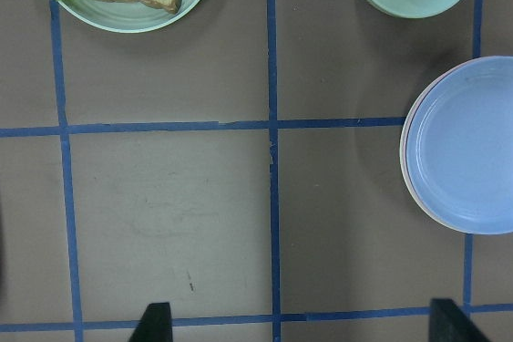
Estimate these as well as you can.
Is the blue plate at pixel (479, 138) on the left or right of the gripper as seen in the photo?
That's right.

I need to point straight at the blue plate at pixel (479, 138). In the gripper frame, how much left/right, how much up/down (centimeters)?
You'd move 24.0 cm to the right and 4.3 cm up.

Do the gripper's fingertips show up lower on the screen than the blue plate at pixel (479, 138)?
Yes.

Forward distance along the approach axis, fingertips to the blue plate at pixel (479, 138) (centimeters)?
35.1 cm or so.

